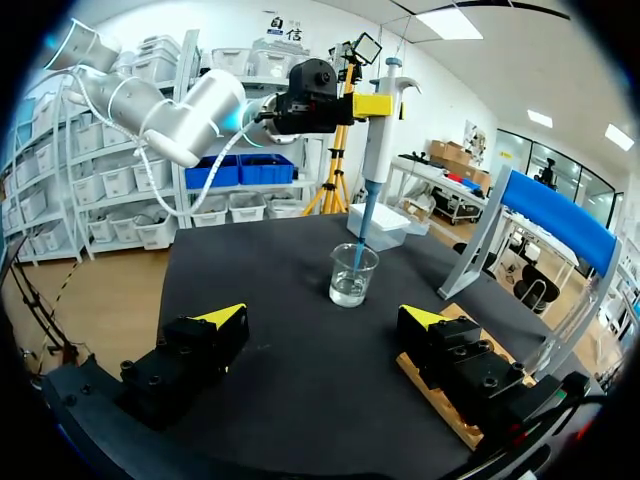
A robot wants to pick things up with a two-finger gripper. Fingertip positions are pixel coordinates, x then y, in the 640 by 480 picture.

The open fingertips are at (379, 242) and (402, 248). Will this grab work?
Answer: No

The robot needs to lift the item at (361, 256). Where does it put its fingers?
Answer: [[354, 215], [378, 220]]

